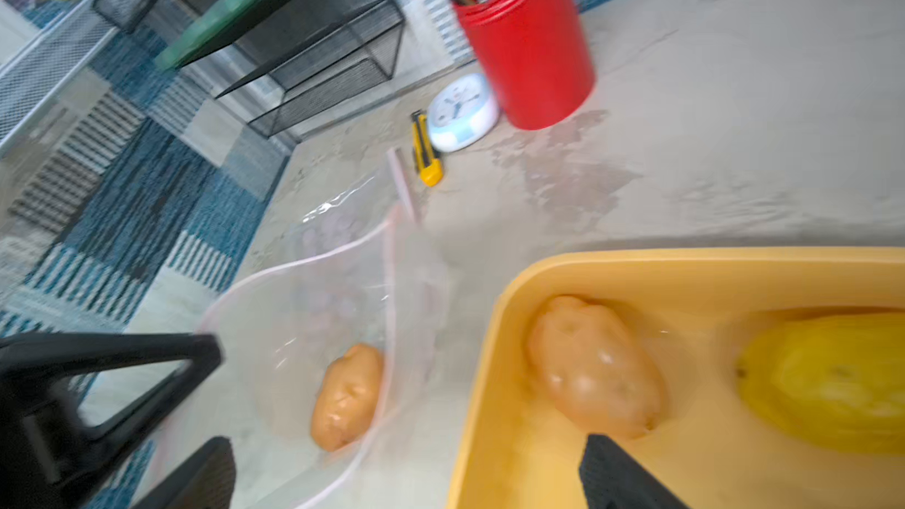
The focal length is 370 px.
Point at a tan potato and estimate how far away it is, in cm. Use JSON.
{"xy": [349, 395], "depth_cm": 32.8}
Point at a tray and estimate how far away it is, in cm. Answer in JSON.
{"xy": [787, 496], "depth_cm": 19.6}
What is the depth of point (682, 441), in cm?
23.0
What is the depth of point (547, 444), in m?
0.270
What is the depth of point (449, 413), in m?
0.330
